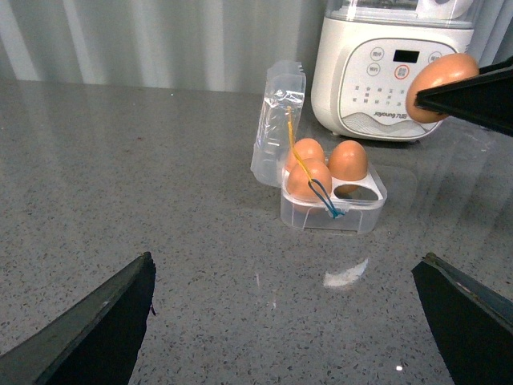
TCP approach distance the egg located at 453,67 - 14.3 cm
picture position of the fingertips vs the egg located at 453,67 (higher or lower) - lower
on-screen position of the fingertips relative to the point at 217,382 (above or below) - above
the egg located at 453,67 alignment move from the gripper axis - right by 12.0 cm, then up by 3.9 cm
